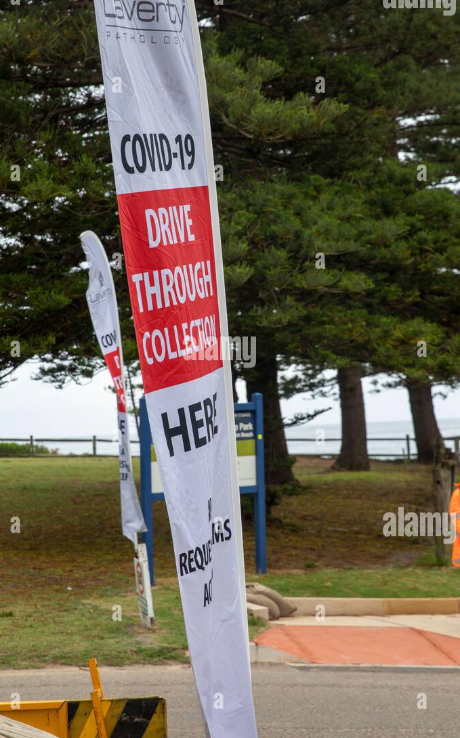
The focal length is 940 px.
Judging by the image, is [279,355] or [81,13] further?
[279,355]

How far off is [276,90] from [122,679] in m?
12.2

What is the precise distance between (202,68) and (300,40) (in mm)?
14201

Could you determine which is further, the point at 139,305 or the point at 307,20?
the point at 307,20

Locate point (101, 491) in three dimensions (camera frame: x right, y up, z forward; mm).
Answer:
(-3342, -3192, 24300)

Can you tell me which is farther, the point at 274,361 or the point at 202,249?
the point at 274,361

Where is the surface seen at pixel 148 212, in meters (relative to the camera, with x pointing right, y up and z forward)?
(-0.38, 0.73, 4.36)

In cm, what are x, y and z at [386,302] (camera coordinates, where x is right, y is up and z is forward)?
(288, 122, 1733)

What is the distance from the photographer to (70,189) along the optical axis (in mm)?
14409

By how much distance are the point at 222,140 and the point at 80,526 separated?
26.5 feet

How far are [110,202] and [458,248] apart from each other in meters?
6.31

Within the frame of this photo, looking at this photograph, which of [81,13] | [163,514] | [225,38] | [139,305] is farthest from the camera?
[163,514]

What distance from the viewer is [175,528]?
4332 mm

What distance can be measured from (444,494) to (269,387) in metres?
5.16

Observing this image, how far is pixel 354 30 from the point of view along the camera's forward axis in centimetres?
2016

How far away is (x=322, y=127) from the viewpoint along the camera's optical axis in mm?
15430

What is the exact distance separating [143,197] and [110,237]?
12.3 m

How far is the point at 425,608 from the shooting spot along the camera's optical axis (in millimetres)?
12521

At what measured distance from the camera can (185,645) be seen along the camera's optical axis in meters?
10.0

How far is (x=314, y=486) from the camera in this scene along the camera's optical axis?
86.4 ft

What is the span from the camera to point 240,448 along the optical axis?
1400 cm

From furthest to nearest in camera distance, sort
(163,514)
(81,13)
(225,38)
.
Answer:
(163,514)
(225,38)
(81,13)

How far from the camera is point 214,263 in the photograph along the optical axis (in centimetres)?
464
